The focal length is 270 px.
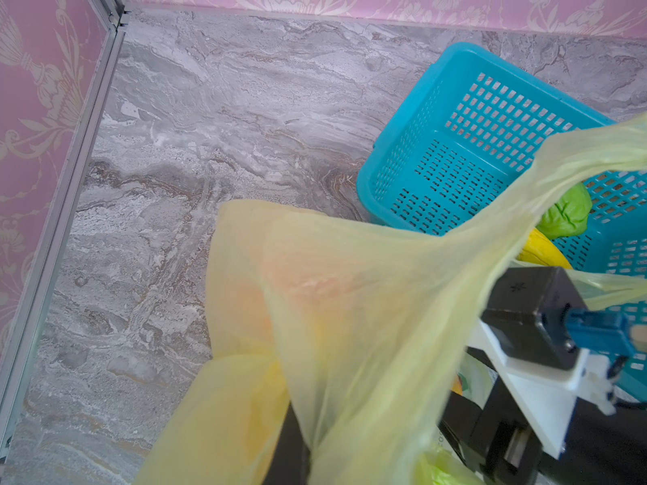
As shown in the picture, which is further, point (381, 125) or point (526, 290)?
point (381, 125)

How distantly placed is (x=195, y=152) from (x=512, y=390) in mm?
404

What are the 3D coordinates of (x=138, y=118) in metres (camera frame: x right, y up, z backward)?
(-0.268, 0.169, -0.381)

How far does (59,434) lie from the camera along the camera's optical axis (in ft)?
0.86

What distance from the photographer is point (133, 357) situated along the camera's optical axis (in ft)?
0.95

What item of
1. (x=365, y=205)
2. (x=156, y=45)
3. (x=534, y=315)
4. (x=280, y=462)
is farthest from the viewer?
(x=156, y=45)

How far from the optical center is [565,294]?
4.50 inches

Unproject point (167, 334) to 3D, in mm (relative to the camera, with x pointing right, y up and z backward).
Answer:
(-177, -97, -302)

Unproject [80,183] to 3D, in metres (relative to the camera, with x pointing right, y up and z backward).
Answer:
(-0.323, 0.074, -0.346)

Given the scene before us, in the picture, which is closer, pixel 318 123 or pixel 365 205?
pixel 365 205

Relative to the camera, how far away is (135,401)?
279 mm

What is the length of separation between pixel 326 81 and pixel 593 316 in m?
0.44

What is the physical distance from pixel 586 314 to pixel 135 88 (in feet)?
1.76

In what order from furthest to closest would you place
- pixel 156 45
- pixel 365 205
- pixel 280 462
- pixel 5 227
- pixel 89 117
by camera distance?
pixel 156 45 > pixel 89 117 > pixel 5 227 > pixel 365 205 > pixel 280 462

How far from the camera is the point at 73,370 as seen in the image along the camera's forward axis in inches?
11.06

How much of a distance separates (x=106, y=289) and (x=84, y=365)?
0.08 m

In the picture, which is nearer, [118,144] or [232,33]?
[118,144]

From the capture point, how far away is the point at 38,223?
0.36 metres

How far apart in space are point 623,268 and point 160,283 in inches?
22.54

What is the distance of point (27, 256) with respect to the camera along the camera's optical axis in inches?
13.47

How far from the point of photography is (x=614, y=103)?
0.49 metres

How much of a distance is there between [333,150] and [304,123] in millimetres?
60

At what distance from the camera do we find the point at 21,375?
0.932 ft
